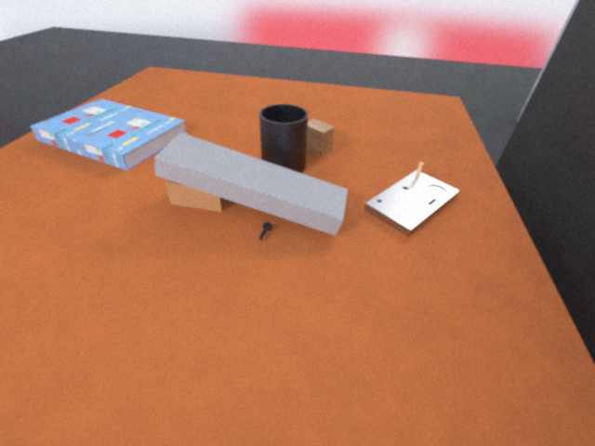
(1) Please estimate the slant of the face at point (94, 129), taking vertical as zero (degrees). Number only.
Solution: 90
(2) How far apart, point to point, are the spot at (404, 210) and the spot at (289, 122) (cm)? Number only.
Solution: 22.1
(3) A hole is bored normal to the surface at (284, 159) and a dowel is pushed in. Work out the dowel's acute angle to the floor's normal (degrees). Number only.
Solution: 90
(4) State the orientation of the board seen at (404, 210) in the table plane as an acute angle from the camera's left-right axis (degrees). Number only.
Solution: 43
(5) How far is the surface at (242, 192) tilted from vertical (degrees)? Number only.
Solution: 0
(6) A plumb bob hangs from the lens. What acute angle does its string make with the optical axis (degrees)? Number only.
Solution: 49
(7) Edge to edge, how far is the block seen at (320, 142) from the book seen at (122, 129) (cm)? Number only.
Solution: 21.0
